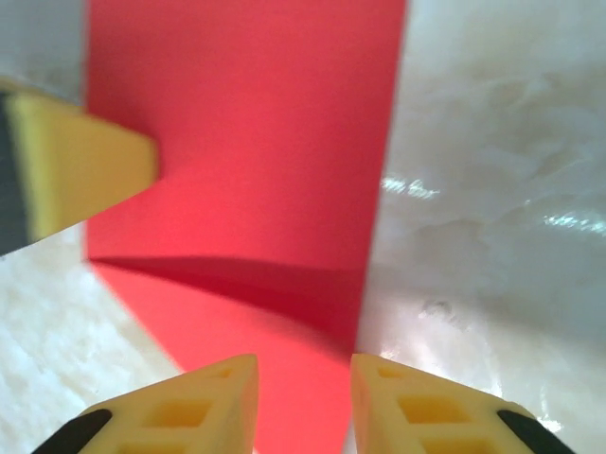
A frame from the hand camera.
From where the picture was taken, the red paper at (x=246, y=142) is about 13.1 centimetres away.
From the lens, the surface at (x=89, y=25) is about 14.8 centimetres away.
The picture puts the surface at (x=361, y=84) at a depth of 12.0 centimetres.
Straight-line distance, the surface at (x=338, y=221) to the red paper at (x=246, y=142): 4.3 centimetres.
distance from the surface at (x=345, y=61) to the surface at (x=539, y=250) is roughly 8.4 centimetres
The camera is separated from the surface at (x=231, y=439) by 6.4 centimetres.
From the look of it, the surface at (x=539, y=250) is 10.8 centimetres from the camera.
